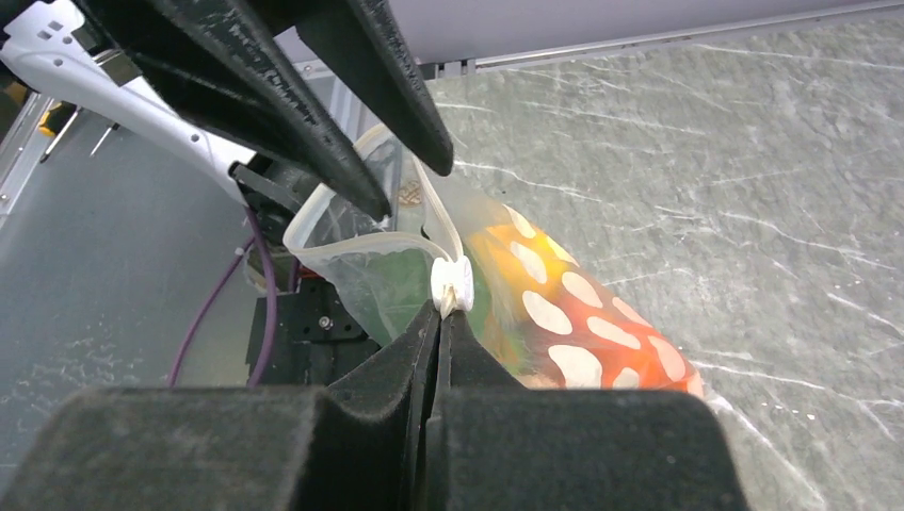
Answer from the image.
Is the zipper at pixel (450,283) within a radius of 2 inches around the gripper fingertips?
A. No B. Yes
B
